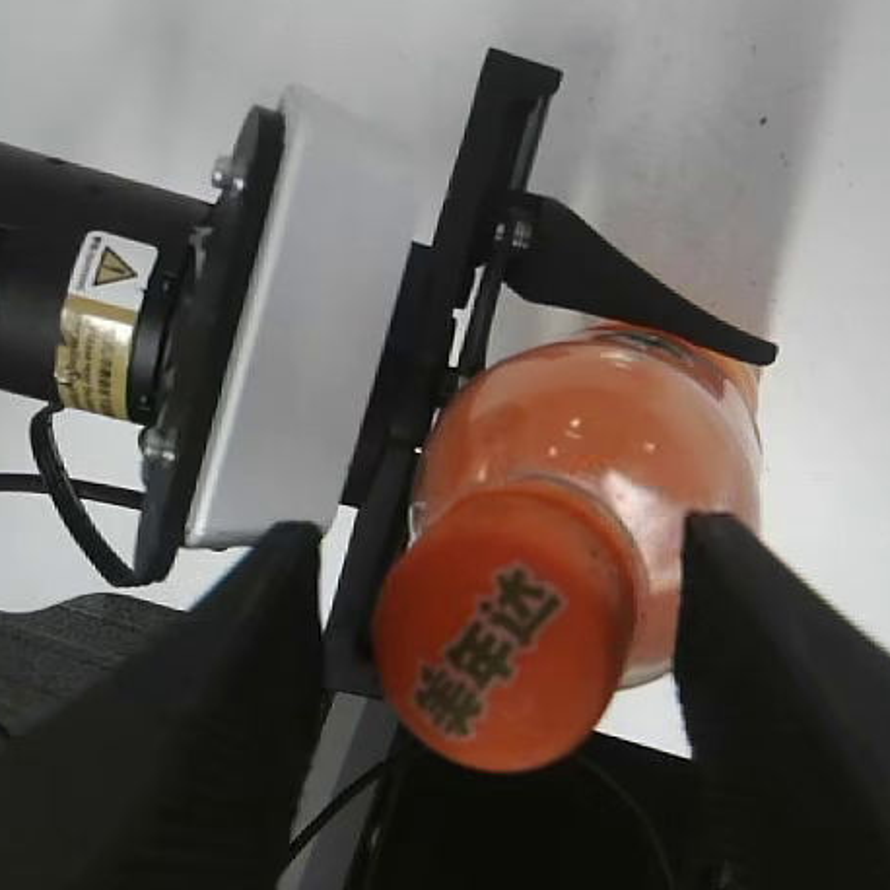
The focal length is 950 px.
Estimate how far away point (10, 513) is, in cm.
41.4
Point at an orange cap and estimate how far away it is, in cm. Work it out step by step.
Location: (504, 616)
Endpoints: (423, 741), (596, 511)
Apparent size = √((596 - 423)² + (741 - 511)²) = 288 px
Actual size ≈ 3.3 cm
Depth = focal length × actual size / apparent size = 950 × 3.3 / 288 = 10.9 cm
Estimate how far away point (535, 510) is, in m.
0.112
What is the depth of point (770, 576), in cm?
9.9
